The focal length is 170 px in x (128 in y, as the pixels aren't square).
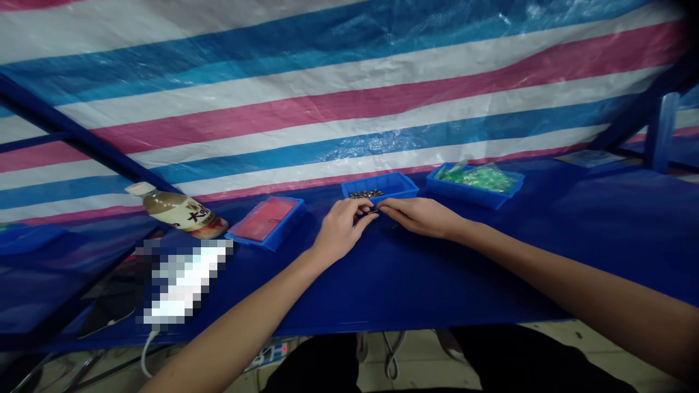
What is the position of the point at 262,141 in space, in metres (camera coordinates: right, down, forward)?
(-0.223, -0.193, 0.443)

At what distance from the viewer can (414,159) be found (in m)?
0.47

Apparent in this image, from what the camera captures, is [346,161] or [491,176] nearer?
[491,176]

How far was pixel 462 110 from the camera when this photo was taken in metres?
0.40

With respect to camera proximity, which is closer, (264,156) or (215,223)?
(215,223)

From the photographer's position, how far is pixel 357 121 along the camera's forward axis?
0.43 meters

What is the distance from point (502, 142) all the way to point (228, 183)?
75.9 centimetres

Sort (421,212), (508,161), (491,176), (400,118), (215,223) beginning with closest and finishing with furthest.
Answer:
(421,212) < (491,176) < (215,223) < (400,118) < (508,161)

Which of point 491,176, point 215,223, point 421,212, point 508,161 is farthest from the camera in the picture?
point 508,161

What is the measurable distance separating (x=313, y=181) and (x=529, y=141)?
0.58 m

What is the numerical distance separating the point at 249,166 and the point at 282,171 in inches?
3.53

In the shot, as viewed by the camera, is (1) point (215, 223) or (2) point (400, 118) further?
(2) point (400, 118)

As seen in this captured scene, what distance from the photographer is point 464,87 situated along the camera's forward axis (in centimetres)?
35.6

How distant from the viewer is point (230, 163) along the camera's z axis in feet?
1.56

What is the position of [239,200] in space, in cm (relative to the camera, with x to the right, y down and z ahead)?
(-34.8, 0.9, 55.0)

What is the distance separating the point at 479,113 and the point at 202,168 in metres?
0.73

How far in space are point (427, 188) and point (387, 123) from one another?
23.9 cm

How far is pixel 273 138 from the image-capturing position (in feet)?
1.45

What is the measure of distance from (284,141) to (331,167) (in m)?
0.15

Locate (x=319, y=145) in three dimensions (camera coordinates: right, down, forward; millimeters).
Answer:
(-80, -193, 477)

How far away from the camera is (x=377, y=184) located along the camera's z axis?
420mm

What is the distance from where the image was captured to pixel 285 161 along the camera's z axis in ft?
1.62

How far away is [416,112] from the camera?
0.41 metres
